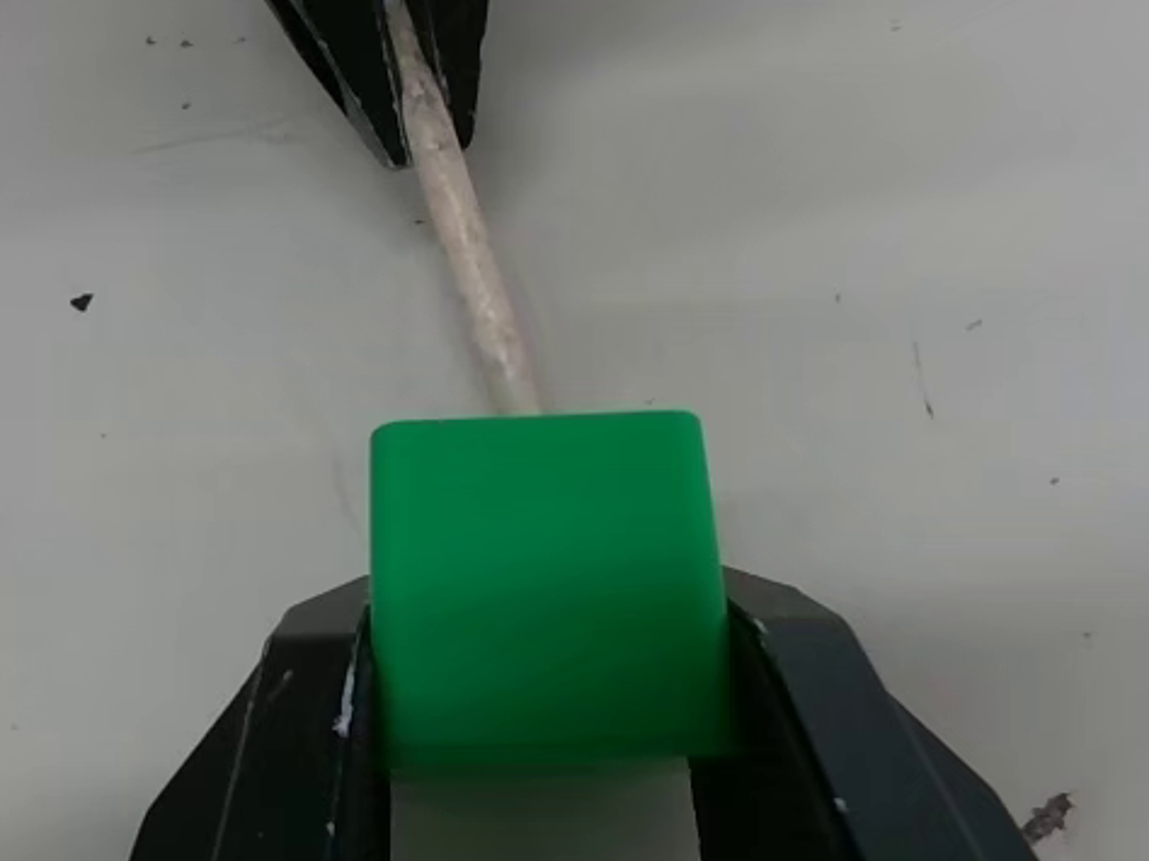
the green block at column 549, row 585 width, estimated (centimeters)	2.8
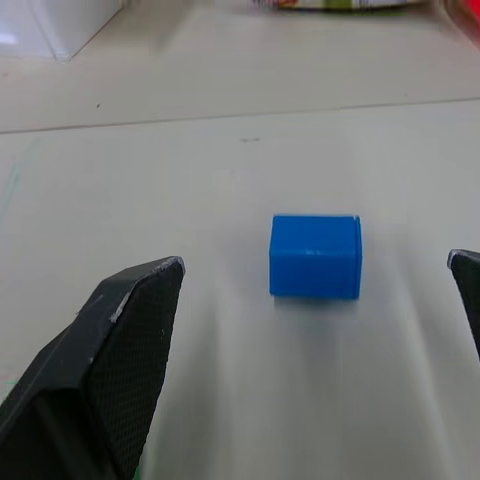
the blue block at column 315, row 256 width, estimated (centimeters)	3.0
